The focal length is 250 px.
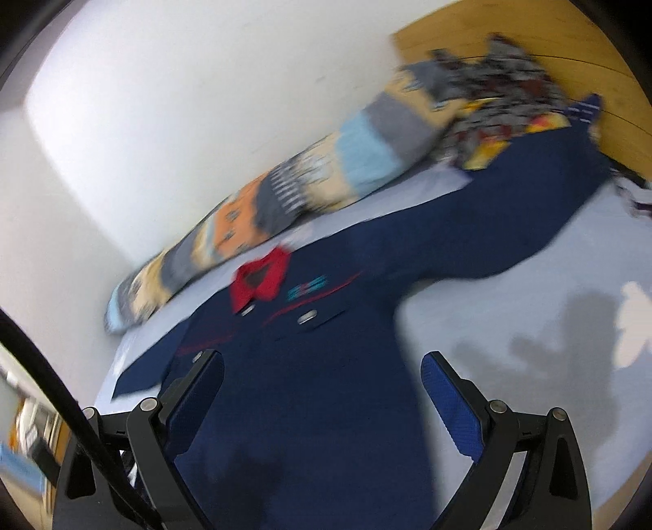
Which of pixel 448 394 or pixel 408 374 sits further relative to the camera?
pixel 408 374

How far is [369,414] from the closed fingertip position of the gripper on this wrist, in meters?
0.15

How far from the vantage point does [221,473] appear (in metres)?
0.26

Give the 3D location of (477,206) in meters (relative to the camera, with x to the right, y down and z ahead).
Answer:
(0.253, -0.121, 0.341)

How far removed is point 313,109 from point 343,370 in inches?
43.19

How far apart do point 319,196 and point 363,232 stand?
0.22 m

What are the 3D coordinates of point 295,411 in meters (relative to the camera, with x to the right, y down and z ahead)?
(-0.033, 0.162, 0.281)

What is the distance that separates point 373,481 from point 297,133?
121.6 cm

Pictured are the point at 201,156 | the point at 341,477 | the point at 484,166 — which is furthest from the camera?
the point at 201,156

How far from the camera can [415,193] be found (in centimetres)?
47.1

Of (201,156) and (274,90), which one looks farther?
(201,156)

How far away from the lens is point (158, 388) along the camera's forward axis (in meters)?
0.50

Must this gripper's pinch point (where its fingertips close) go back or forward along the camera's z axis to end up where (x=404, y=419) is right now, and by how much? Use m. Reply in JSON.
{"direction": "forward", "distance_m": 0.083}

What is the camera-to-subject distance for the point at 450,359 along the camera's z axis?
23.8cm

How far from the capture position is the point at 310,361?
1.067ft

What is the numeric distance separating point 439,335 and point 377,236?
0.706ft

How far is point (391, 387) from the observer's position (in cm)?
24.0

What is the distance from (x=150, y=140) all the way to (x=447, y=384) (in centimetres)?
141.8

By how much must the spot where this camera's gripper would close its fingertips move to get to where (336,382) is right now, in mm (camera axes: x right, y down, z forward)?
(17, 84, 154)

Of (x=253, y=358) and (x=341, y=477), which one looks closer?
(x=341, y=477)

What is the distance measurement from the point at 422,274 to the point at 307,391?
0.22 m

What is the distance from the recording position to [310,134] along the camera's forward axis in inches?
40.35

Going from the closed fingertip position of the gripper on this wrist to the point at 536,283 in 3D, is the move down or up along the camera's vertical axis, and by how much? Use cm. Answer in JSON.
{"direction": "up", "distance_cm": 3.3}

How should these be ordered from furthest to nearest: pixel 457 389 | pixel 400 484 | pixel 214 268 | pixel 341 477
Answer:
pixel 214 268, pixel 341 477, pixel 400 484, pixel 457 389

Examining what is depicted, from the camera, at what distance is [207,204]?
1.17 meters

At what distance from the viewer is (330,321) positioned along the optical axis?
355mm

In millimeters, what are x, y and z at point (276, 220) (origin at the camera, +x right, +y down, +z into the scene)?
(-122, -163, 663)
